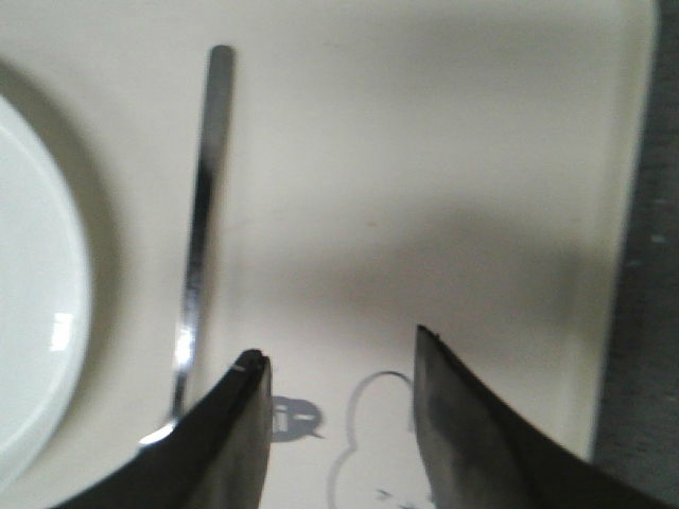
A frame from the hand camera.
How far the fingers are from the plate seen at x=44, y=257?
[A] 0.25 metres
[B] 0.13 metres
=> [B] 0.13 metres
